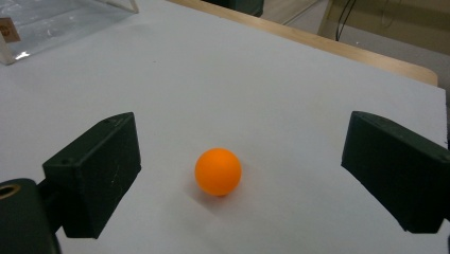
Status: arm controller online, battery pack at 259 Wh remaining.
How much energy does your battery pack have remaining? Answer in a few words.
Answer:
259 Wh
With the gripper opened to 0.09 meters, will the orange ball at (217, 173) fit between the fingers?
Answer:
yes
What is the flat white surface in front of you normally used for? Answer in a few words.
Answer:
Putting things on
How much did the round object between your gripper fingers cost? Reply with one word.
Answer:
Unknown
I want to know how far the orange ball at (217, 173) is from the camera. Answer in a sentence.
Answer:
That's 0.183 meters.
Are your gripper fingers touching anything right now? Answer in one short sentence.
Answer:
No, they aren't touching anything.
